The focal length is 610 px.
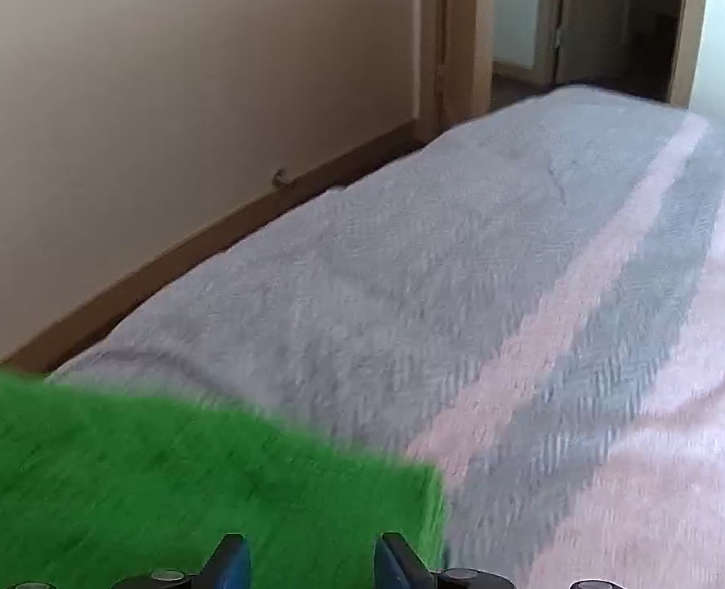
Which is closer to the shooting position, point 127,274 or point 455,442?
point 455,442

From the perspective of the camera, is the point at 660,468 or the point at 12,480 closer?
the point at 12,480

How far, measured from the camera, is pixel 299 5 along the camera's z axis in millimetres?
1516

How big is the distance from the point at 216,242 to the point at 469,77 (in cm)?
78.0

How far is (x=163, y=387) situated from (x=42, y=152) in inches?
39.10

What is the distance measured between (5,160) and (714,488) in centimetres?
123.6

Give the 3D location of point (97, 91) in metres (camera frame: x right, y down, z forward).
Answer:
(-0.540, -0.450, 1.163)

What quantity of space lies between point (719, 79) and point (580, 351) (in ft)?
5.034

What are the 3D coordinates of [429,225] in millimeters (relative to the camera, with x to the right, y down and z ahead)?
(55, -57, 499)

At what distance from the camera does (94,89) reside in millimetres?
1154

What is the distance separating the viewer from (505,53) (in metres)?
2.892

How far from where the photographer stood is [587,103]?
0.848 metres

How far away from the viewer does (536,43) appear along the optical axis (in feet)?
9.060

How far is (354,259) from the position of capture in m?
0.461

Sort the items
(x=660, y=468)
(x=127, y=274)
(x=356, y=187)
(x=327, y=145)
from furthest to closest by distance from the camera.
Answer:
(x=327, y=145), (x=127, y=274), (x=356, y=187), (x=660, y=468)

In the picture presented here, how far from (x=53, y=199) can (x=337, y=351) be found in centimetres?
104.5

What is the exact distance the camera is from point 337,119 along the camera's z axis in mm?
1832

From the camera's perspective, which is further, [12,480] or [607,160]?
[607,160]

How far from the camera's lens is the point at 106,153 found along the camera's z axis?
1.244 metres

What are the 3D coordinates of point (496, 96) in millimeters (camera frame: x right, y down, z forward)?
(634, -950, 2754)

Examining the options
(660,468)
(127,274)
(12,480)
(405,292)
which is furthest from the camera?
(127,274)

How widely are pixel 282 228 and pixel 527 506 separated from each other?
0.982 ft

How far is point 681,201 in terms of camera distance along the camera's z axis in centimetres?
61.6
